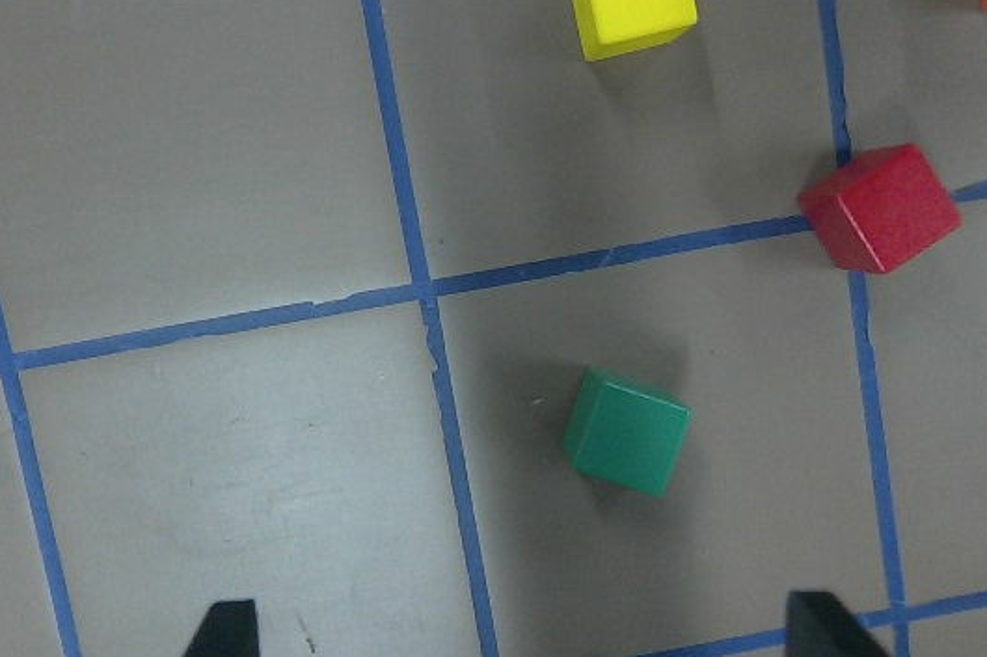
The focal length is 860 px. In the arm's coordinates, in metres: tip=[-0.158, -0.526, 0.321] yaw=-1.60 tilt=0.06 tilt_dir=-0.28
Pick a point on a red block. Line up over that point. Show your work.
Red block: at (883, 207)
Going straight down, the gripper lands at: (467, 375)
Offset right in the picture ≈ 0.207 m
Offset up in the picture ≈ 0.087 m
Picture right, in the arm's axes = (cos(yaw), sin(yaw)) = (cos(-1.60), sin(-1.60)) = (-0.029, -1.000)
Picture up, in the arm's axes = (-sin(yaw), cos(yaw)) = (1.000, -0.029)
Move = offset right × picture right + offset up × picture up = 0.207 × (-0.029, -1.000) + 0.087 × (1.000, -0.029) = (0.081, -0.210) m
Target = tip + move = (-0.158, -0.526) + (0.081, -0.210) = (-0.077, -0.736) m
Length of the move = √(0.081² + (-0.210)²) = 0.225 m
Lined up before the move (within 0.02 m)? 0.225 ≥ 0.02, so no
